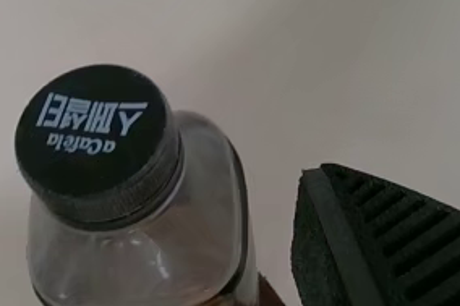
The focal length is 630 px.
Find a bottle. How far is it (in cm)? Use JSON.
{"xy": [140, 233], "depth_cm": 16.5}
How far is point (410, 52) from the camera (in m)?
0.342
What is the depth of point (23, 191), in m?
0.344
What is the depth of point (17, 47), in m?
0.401
